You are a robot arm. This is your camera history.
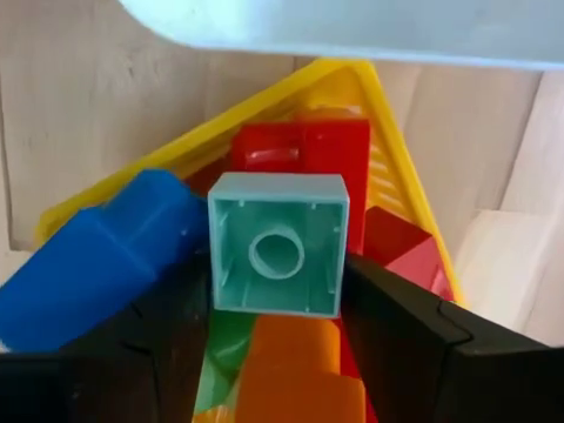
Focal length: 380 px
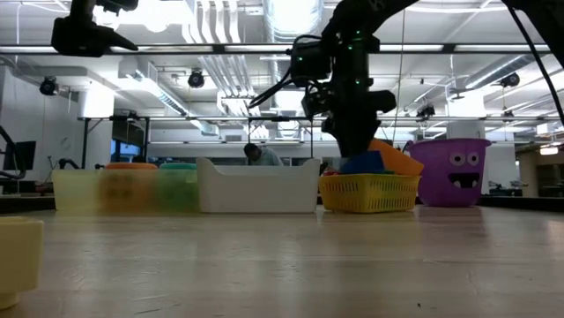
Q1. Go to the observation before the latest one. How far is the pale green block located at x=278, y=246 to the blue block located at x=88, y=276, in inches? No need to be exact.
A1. Taking depth into account, the pale green block located at x=278, y=246 and the blue block located at x=88, y=276 are 2 in apart.

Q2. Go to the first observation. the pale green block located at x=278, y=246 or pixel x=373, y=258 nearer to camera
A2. Comparing the pale green block located at x=278, y=246 and pixel x=373, y=258, the smaller distance from the camera belongs to the pale green block located at x=278, y=246.

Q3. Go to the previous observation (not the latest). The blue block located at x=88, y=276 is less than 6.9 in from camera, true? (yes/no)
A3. yes

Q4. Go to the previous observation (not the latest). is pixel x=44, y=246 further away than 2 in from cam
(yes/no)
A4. yes

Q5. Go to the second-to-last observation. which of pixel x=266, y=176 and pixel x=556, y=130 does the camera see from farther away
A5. Given pixel x=266, y=176 and pixel x=556, y=130, the farther one from the lens is pixel x=556, y=130.

